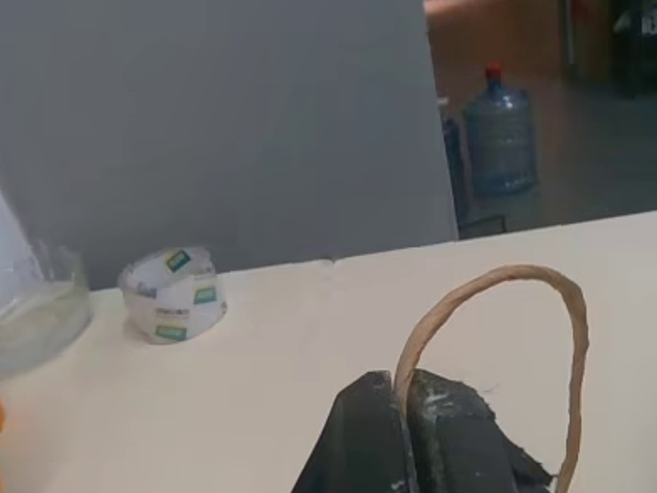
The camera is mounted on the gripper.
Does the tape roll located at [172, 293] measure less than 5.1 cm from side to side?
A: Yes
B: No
B: No
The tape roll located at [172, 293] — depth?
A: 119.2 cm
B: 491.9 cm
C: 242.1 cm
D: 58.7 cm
D: 58.7 cm
